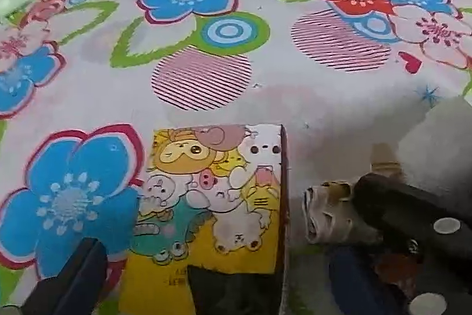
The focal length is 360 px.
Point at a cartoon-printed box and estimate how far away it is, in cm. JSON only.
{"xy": [207, 252], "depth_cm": 10.6}
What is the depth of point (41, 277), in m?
0.128
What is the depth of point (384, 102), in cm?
16.6
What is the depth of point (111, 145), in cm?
16.8
